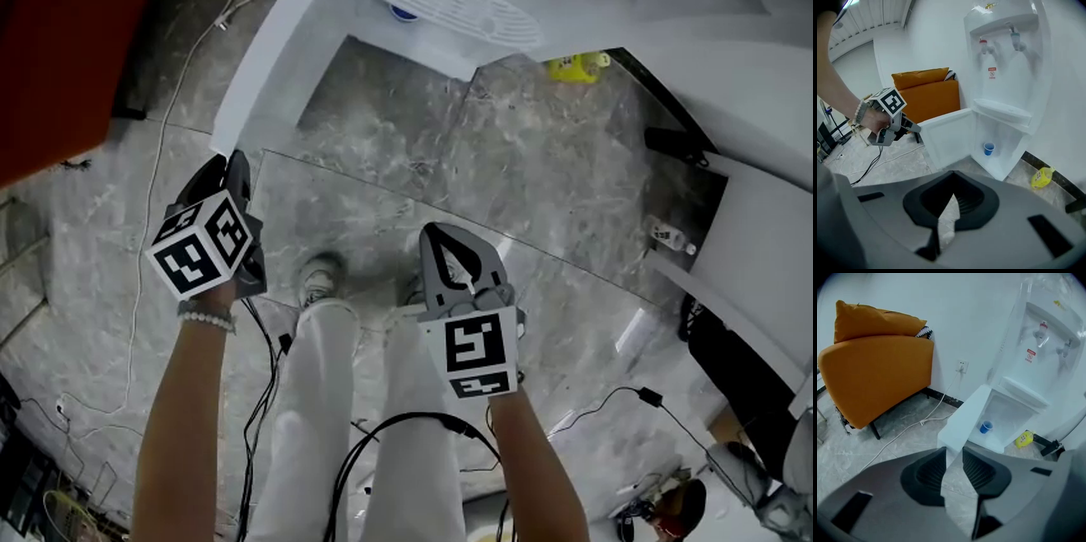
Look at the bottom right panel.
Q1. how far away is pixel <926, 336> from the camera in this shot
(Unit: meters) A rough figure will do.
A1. 0.49

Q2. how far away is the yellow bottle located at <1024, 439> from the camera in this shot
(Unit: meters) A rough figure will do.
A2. 0.47

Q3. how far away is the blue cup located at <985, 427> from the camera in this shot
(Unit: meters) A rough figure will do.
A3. 0.45

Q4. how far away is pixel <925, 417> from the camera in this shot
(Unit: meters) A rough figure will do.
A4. 0.61

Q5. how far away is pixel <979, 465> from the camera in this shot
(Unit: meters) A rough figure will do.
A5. 0.07

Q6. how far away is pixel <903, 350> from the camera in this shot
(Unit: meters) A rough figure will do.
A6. 0.34

